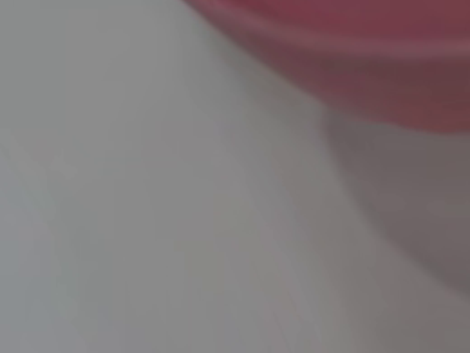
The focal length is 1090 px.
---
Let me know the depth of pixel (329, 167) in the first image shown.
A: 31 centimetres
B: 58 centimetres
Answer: A
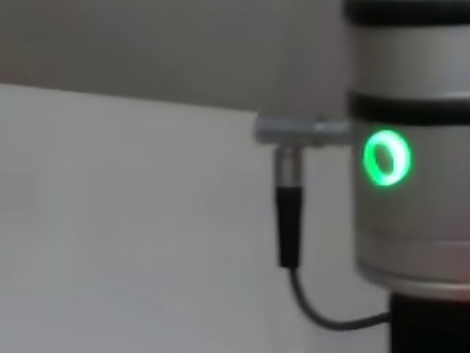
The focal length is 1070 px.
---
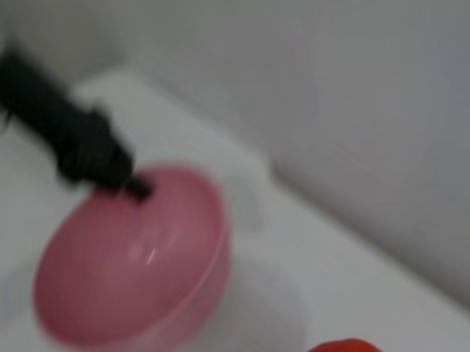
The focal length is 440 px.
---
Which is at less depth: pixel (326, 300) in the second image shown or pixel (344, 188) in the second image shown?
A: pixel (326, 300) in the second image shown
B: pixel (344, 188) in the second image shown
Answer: A
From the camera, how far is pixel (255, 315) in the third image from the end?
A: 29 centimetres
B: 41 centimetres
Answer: A
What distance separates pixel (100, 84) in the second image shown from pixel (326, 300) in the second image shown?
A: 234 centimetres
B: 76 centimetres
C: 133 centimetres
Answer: B
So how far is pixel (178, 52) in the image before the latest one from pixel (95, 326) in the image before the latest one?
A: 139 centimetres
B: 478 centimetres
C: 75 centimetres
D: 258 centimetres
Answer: C
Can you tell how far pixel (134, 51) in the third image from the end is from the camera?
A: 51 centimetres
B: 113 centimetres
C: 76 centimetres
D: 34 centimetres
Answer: D
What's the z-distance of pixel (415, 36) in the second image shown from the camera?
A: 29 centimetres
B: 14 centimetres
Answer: A
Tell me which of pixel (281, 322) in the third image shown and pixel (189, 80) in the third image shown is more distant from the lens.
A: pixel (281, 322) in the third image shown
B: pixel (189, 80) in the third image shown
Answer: B
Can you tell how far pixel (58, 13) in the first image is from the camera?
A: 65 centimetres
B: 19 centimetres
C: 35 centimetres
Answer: C
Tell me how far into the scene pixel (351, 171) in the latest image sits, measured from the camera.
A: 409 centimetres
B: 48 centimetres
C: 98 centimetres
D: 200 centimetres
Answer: B
